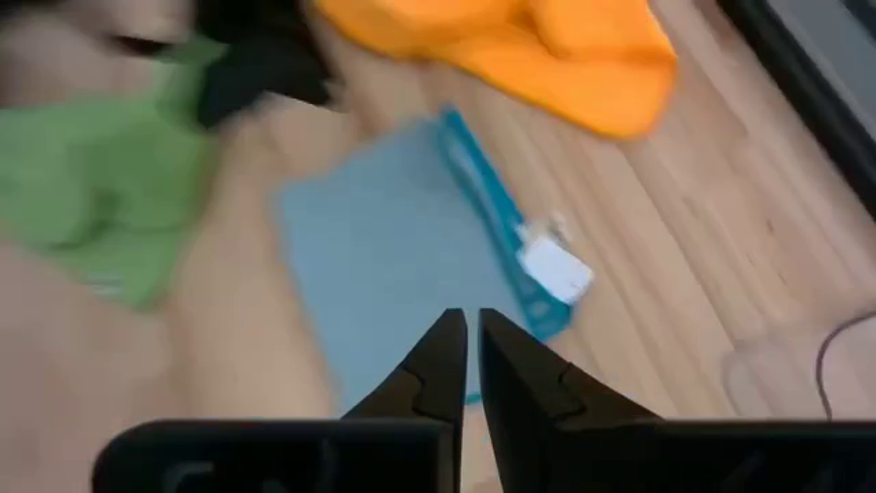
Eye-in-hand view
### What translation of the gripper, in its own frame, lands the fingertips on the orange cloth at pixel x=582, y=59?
Right: 11.2 centimeters, up: 7.4 centimeters, forward: 30.3 centimeters

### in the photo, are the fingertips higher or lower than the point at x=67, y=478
Higher

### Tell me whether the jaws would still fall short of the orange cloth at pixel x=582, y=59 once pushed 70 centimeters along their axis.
No

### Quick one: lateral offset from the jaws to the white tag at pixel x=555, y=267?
Right: 7.9 centimeters

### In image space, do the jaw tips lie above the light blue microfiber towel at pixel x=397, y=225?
No

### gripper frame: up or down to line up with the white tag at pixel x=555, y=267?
Down

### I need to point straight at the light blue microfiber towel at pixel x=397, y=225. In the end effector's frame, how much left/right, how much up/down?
Left: 4.0 centimeters, down: 5.2 centimeters

